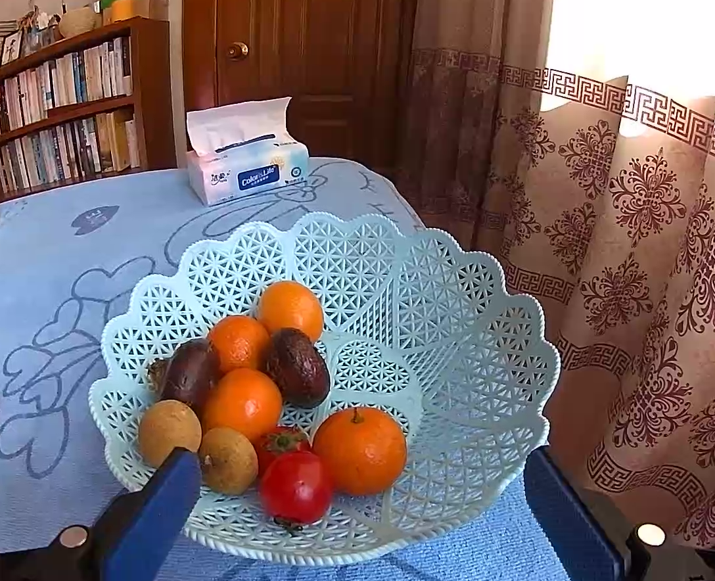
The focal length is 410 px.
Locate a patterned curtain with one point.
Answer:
(691, 275)

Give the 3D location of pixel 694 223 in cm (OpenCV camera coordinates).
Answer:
(39.3, -9.3, 34.9)

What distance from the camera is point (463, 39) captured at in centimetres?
82.9

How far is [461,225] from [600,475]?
2.481 feet

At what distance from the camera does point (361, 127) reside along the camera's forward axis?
4.390ft

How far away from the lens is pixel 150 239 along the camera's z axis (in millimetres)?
346

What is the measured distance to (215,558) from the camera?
5.18 inches

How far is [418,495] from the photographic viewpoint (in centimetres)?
14.7

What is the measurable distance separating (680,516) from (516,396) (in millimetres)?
478

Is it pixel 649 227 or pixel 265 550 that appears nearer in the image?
pixel 265 550

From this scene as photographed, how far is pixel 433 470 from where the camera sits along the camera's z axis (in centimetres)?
16.1

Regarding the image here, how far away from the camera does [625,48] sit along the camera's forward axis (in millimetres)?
484

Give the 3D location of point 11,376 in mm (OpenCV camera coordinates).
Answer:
(-243, 51, 201)

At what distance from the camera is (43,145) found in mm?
1093

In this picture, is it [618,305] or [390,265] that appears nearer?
[390,265]

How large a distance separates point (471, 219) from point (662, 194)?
0.605m

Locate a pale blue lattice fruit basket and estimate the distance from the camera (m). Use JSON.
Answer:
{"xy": [447, 328], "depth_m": 0.231}

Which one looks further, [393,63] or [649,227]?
[393,63]

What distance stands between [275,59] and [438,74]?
60.8 cm
